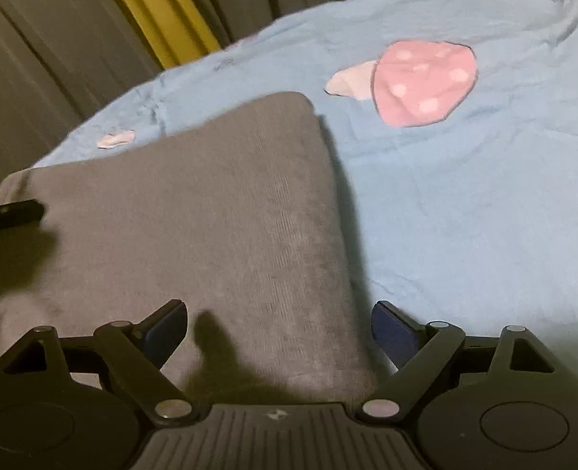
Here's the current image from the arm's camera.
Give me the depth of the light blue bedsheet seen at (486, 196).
7 inches

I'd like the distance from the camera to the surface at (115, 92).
45 inches

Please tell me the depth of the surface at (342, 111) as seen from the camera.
11 inches

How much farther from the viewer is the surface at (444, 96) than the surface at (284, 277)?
3 inches

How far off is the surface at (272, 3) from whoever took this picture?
41 inches

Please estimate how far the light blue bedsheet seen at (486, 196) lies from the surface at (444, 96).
4 inches

